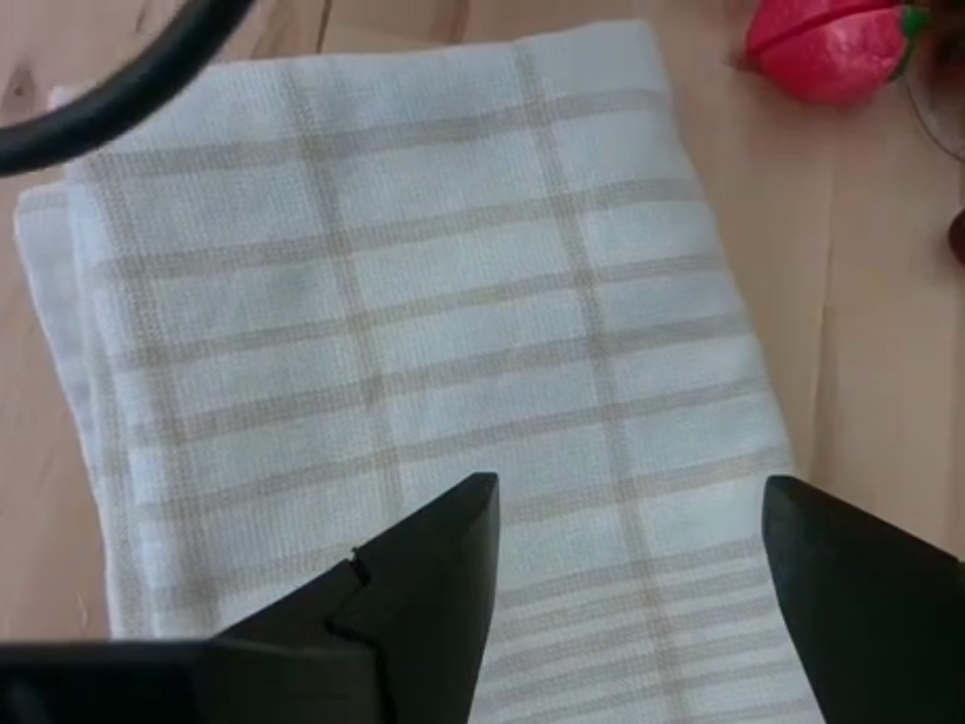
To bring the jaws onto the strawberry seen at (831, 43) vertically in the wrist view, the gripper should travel 0.083 metres up.
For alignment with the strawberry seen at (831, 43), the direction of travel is right.
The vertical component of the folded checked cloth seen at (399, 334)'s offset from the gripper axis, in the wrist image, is 0.006 metres up.
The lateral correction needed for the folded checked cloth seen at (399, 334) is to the left.
